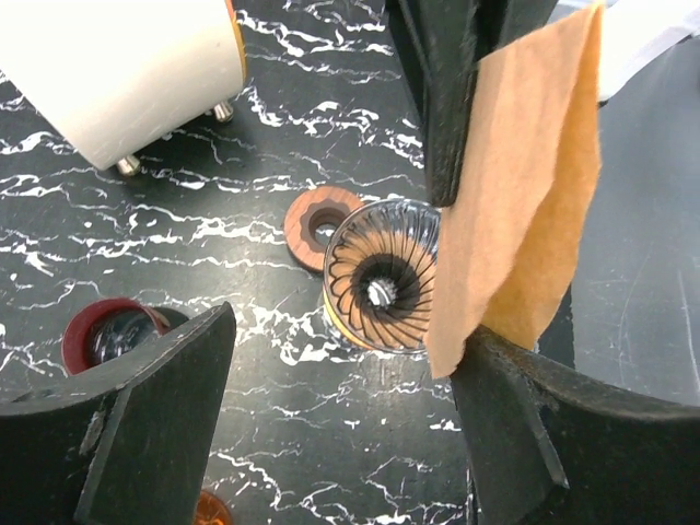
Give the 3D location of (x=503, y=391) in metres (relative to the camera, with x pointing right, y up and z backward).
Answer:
(0.035, -0.027, -0.093)

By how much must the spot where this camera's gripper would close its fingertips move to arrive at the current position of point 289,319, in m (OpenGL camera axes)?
(-0.057, -0.041, -0.328)

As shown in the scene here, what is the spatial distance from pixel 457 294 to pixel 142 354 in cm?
8.5

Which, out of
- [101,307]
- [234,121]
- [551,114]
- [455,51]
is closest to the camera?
[551,114]

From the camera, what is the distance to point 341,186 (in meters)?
0.52

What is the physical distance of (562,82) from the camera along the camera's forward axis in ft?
0.26

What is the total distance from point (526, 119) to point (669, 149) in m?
0.68

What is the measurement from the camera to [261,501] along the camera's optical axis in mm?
430

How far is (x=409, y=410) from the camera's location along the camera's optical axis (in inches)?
18.52

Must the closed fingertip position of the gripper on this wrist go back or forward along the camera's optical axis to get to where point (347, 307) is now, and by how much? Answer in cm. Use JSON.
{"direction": "forward", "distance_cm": 16.7}

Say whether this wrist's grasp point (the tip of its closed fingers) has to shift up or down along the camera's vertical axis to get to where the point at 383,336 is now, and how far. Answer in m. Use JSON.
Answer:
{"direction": "down", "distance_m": 0.035}

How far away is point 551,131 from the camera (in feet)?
0.27

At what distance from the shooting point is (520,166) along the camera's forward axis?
0.302ft

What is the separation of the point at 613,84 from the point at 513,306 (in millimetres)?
404

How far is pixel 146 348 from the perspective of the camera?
104mm

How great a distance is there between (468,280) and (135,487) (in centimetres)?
8.9

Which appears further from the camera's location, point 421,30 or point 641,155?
point 641,155

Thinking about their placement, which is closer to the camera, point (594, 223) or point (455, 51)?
point (455, 51)

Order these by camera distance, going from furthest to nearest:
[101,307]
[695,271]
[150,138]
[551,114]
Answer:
[695,271] → [150,138] → [101,307] → [551,114]

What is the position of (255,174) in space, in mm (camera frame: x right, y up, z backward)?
(-103, 109, -512)

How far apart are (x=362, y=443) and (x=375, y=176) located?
0.31 m

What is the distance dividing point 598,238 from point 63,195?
0.65m

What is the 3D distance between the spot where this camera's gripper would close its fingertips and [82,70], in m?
0.30

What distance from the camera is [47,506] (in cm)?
6.1

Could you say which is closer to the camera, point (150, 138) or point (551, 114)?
point (551, 114)

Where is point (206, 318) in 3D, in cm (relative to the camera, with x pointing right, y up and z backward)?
(-4.1, -1.6, -13.0)

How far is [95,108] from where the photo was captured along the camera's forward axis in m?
0.34
